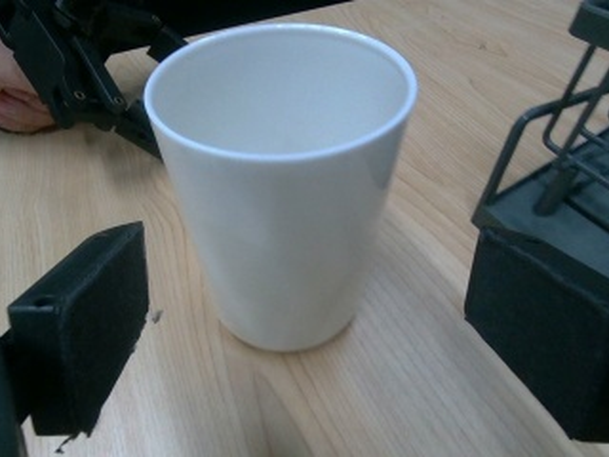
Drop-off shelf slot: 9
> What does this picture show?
A white cup stands on a light wood-grain surface between two dark gripper pads, with a dark wire rack at the right and part of a black mechanical device at the upper left.
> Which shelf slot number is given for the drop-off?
Slot 9
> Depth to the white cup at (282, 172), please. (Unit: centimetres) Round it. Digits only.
9
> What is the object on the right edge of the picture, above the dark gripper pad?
It is a dark wire rack or holder.
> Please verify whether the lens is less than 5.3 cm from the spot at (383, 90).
No.
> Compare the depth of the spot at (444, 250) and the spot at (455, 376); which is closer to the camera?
spot at (455, 376)
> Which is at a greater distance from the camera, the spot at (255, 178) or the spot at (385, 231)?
spot at (385, 231)
